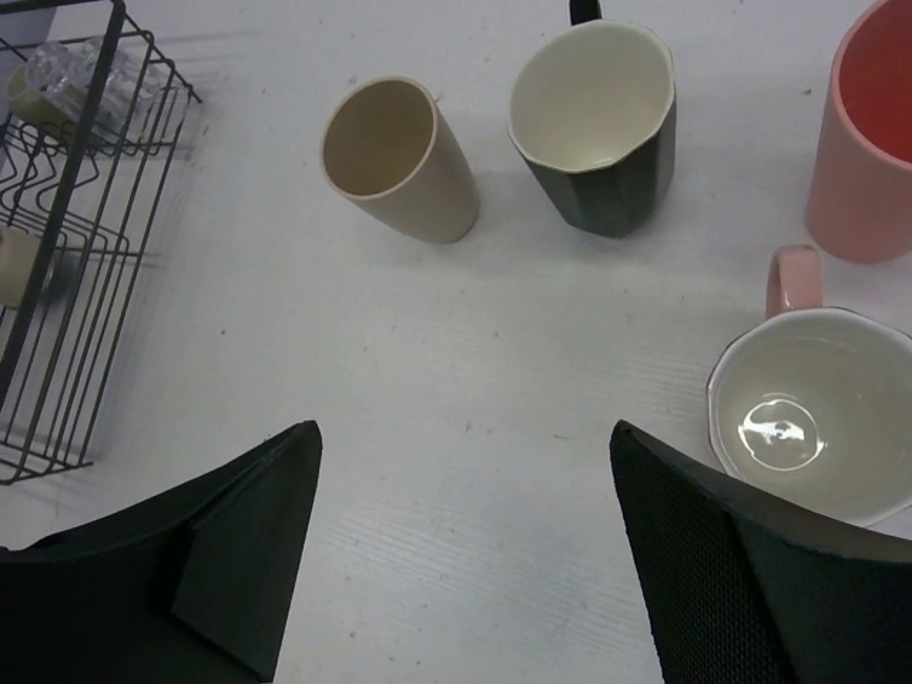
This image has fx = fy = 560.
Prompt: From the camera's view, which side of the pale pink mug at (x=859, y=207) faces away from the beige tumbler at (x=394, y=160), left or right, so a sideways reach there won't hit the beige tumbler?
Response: right

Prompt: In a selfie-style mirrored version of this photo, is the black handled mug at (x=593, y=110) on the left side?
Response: yes

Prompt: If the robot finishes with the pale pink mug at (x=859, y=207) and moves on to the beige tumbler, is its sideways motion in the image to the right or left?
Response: left

